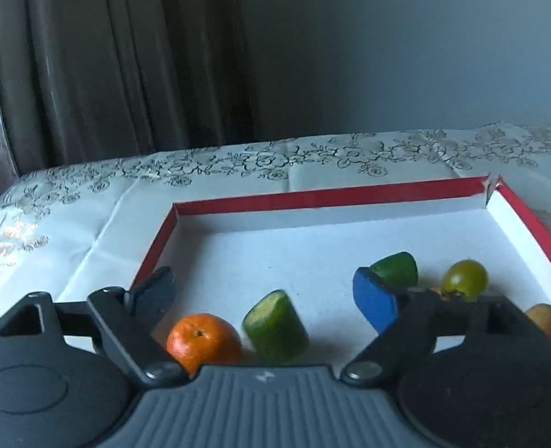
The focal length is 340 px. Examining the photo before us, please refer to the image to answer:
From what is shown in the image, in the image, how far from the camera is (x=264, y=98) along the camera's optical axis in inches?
45.90

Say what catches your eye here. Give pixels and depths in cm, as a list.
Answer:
- small brown fruit (543,317): 16.2 cm
- brown curtain (114,35): 62.2 cm
- green wedge (396,269): 22.0 cm
- green grape (464,276): 20.4 cm
- orange (203,340): 17.9 cm
- red tray (320,196): 30.6 cm

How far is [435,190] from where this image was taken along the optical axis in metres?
0.299

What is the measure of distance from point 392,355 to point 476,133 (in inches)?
20.96

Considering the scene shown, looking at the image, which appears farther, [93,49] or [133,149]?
[133,149]

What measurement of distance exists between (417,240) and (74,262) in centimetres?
32.2

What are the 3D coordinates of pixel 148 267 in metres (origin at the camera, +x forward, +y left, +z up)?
(0.249, 0.097, -0.035)

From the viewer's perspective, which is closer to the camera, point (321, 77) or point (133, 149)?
point (133, 149)

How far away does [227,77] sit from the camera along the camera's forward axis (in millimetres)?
1088

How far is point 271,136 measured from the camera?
4.074ft

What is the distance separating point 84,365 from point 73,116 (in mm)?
671

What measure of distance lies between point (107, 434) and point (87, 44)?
756 millimetres

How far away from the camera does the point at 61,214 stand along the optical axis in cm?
36.9

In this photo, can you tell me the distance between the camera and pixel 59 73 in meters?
0.508

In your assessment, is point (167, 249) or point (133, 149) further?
point (133, 149)

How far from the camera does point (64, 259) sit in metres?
0.301

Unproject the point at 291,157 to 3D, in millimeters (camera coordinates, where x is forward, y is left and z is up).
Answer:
(452, -21, 89)

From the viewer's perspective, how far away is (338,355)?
202 mm
